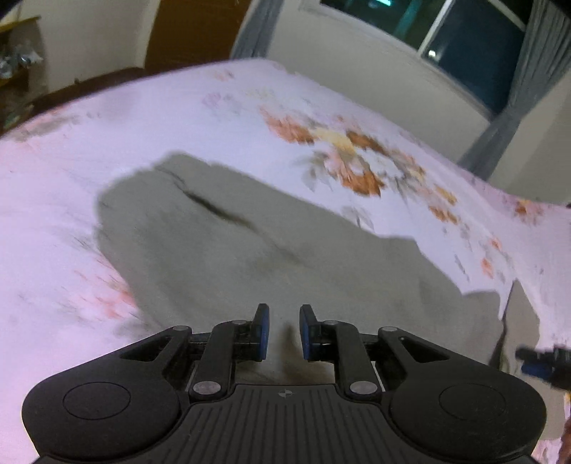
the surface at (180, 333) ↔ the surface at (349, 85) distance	2012 millimeters
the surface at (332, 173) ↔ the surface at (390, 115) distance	1653 millimeters
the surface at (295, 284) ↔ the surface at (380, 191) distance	324 millimeters
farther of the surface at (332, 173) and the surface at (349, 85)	The surface at (349, 85)
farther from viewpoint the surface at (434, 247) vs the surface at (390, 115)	The surface at (390, 115)
